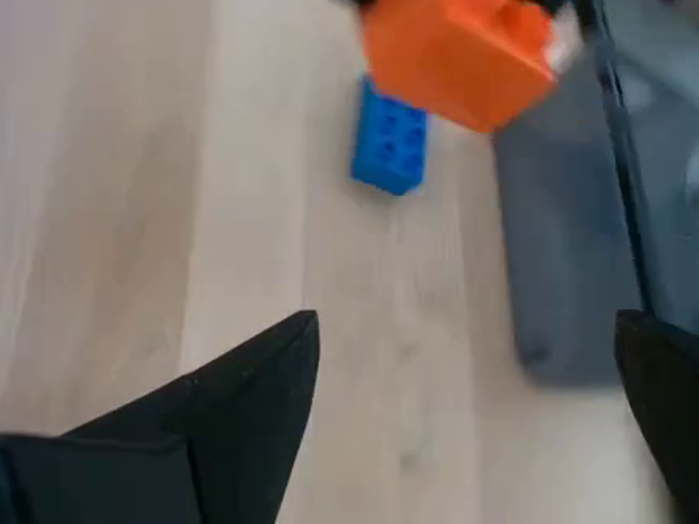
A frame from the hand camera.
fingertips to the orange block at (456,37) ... 0 cm to the left, then 6 cm up, then 1 cm back
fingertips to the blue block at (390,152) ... 2 cm to the left, then 1 cm up, then 15 cm forward
